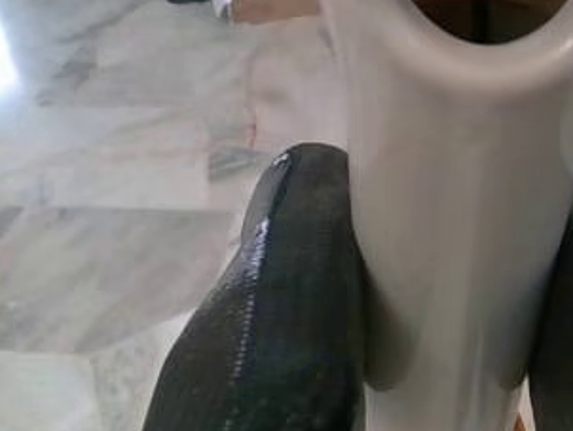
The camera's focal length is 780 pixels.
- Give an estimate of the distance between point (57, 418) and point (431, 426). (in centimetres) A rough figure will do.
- 104 cm.
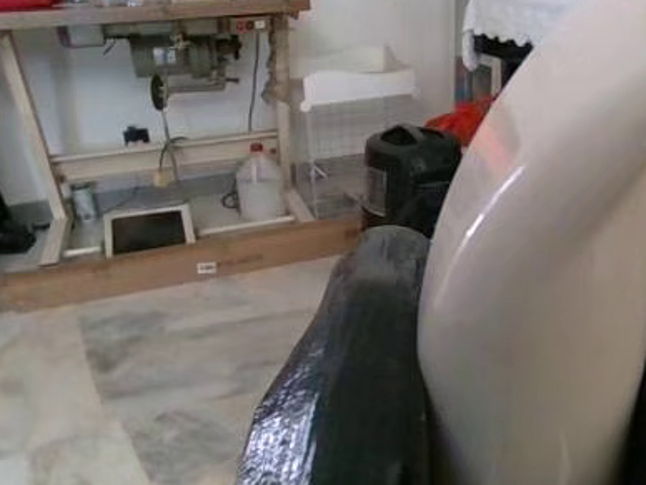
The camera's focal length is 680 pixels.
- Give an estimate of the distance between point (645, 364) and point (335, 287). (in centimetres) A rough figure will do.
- 4 cm.
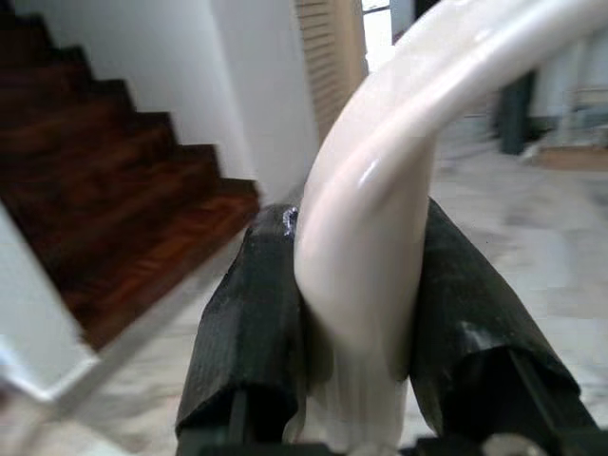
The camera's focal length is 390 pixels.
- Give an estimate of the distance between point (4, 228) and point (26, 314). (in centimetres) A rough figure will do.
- 21 cm.
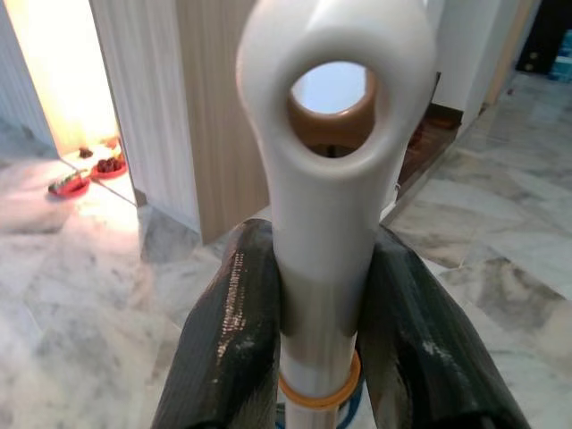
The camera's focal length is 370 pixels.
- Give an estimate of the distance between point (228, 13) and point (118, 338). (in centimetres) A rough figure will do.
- 90 cm.
